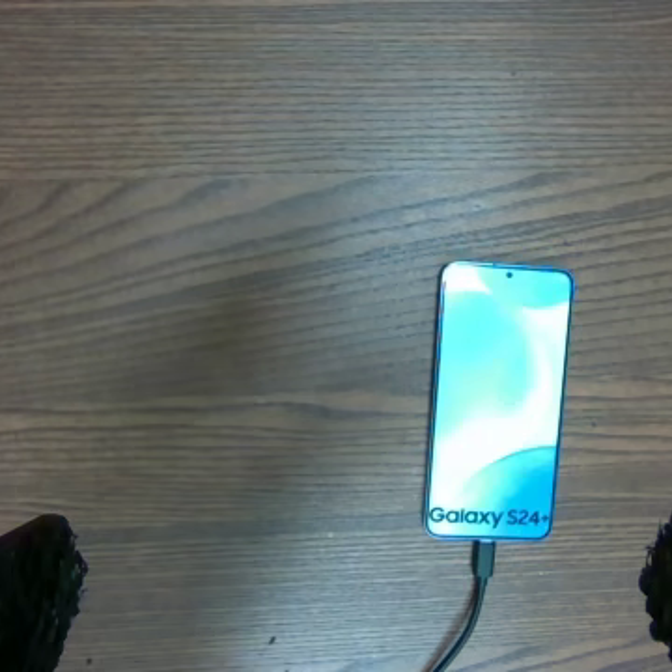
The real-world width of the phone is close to 7.3 centimeters.
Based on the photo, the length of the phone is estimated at 15.6 centimeters.
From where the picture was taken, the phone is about 34.0 centimeters away.
